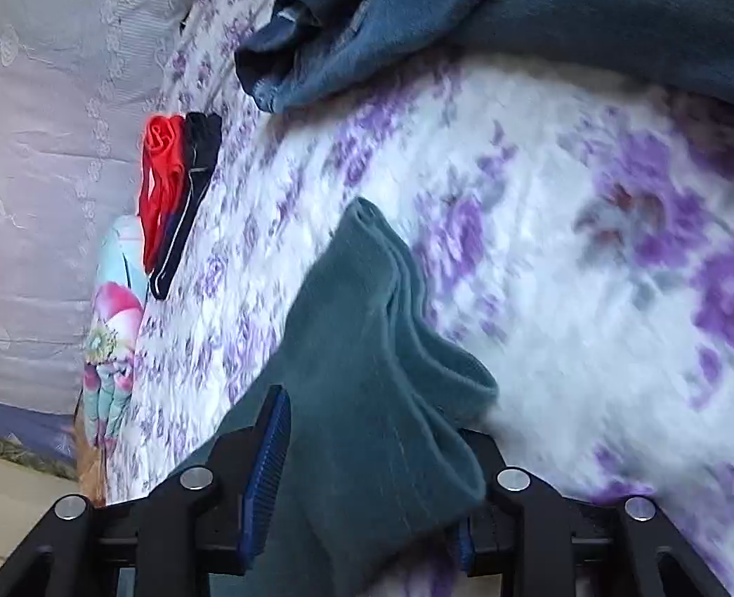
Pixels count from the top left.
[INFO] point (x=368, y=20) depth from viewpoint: 16 cm
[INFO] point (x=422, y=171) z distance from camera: 13 cm
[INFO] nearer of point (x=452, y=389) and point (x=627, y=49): point (x=627, y=49)
